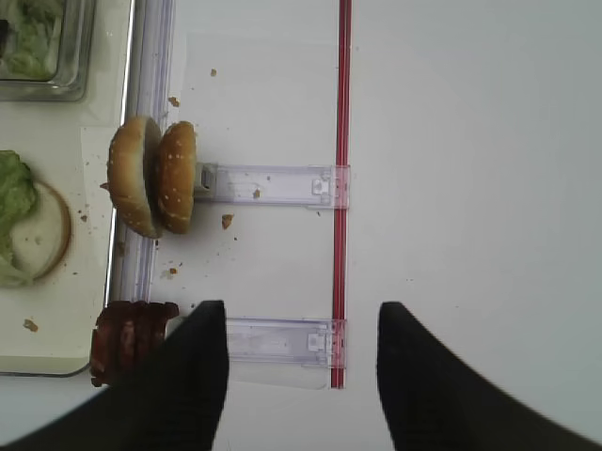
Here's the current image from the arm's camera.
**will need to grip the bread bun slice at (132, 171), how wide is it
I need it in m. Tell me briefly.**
Around 0.031 m, I'd say.

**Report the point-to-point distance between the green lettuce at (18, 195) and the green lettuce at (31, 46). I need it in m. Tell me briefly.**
0.129 m or so.

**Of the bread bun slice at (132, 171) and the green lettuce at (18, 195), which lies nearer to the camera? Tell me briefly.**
The bread bun slice, it seems.

